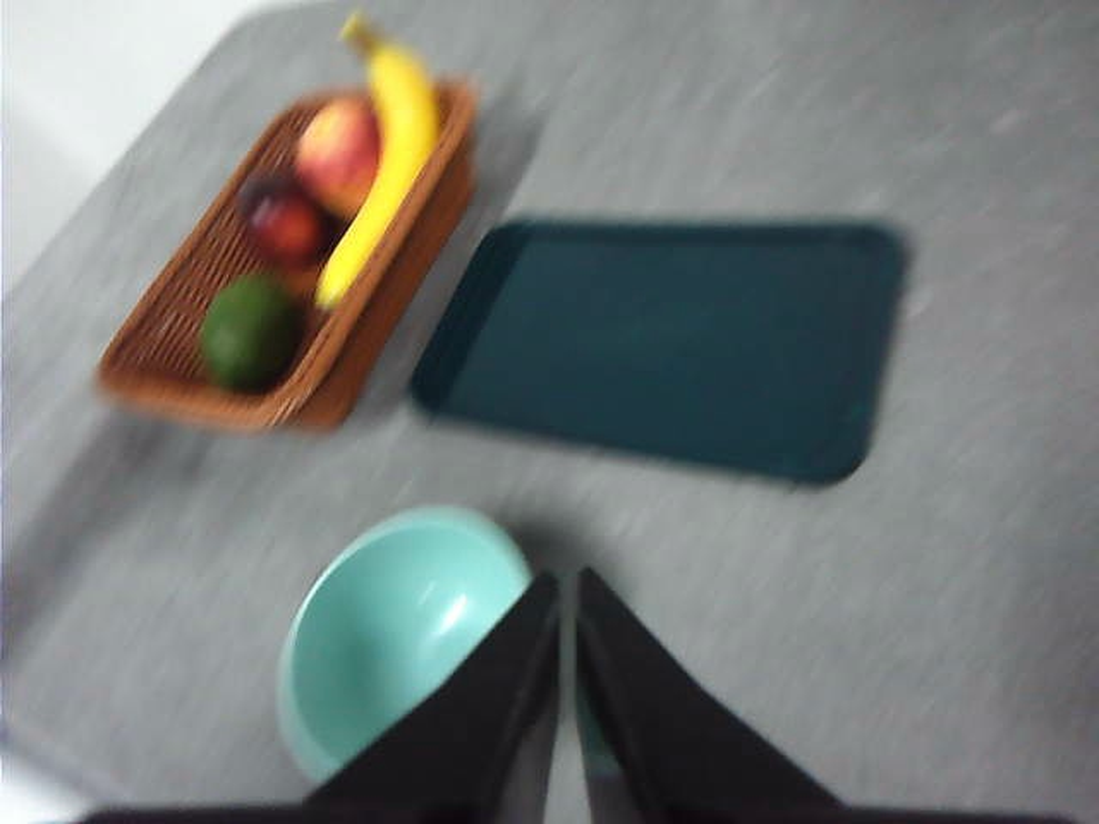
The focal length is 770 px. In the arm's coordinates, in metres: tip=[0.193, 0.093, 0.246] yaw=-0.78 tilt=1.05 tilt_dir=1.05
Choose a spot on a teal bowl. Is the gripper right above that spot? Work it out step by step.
Teal bowl: pixel (399, 630)
Going straight down, the gripper lands at: (804, 816)
Error right in the picture ≈ -0.177 m
Error up in the picture ≈ 0.088 m
Picture right, in the arm's axes = (cos(yaw), sin(yaw)) = (cos(-0.78), sin(-0.78)) = (0.711, -0.703)
Picture up, in the arm's axes = (-sin(yaw), cos(yaw)) = (0.703, 0.711)
Move = error right × picture right + error up × picture up = -0.177 × (0.711, -0.703) + 0.088 × (0.703, 0.711) = (-0.064, 0.187) m
New position = tip + move = (0.193, 0.093) + (-0.064, 0.187) = (0.129, 0.280) m
Length of the move = √((-0.064)² + 0.187²) = 0.198 m
Lined up (within 0.02 m)? 0.198 ≥ 0.02, so no
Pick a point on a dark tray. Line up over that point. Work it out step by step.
Dark tray: pixel (670, 344)
Going straight down, the gripper lands at: (804, 816)
Error right in the picture ≈ -0.029 m
Error up in the picture ≈ 0.231 m
Picture right, in the arm's axes = (cos(yaw), sin(yaw)) = (cos(-0.78), sin(-0.78)) = (0.711, -0.703)
Picture up, in the arm's axes = (-sin(yaw), cos(yaw)) = (0.703, 0.711)
Move = error right × picture right + error up × picture up = -0.029 × (0.711, -0.703) + 0.231 × (0.703, 0.711) = (0.142, 0.185) m
New position = tip + move = (0.193, 0.093) + (0.142, 0.185) = (0.335, 0.278) m
Length of the move = √(0.142² + 0.185²) = 0.233 m
Lined up to begin with (within 0.02 m)? 0.233 ≥ 0.02, so no
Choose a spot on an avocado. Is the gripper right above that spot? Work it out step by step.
Avocado: pixel (251, 332)
Going straight down, the gripper lands at: (804, 816)
Error right in the picture ≈ -0.283 m
Error up in the picture ≈ 0.279 m
Picture right, in the arm's axes = (cos(yaw), sin(yaw)) = (cos(-0.78), sin(-0.78)) = (0.711, -0.703)
Picture up, in the arm's axes = (-sin(yaw), cos(yaw)) = (0.703, 0.711)
Move = error right × picture right + error up × picture up = -0.283 × (0.711, -0.703) + 0.279 × (0.703, 0.711) = (-0.005, 0.397) m
New position = tip + move = (0.193, 0.093) + (-0.005, 0.397) = (0.188, 0.490) m
Length of the move = √((-0.005)² + 0.397²) = 0.397 m
Lined up (within 0.02 m)? 0.397 ≥ 0.02, so no
